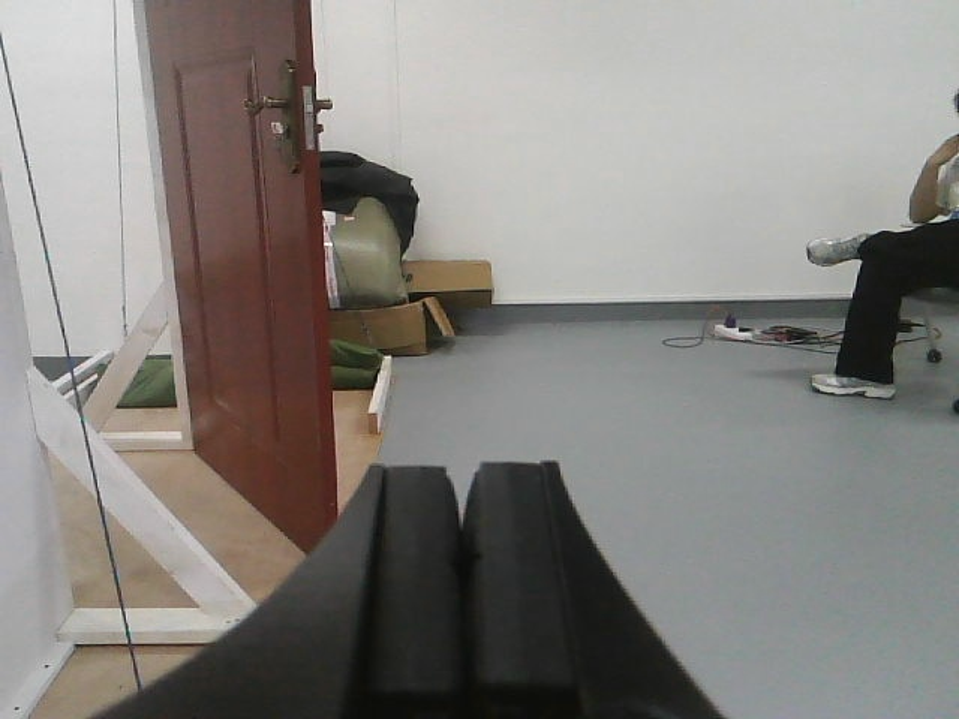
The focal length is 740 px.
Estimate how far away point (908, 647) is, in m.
1.466
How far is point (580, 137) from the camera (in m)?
3.674
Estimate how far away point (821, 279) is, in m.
3.894
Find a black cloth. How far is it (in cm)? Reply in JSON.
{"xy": [351, 179], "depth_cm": 344.7}
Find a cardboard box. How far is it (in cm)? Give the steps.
Pixel: (460, 283)
Endpoints: (448, 261), (448, 310)
Span in pixels = 310 - 261 = 49 px
Physical span ≈ 24.3 cm
Depth = focal length * physical span / span in pixels = 740 * 24.3 / 49 = 367.0 cm
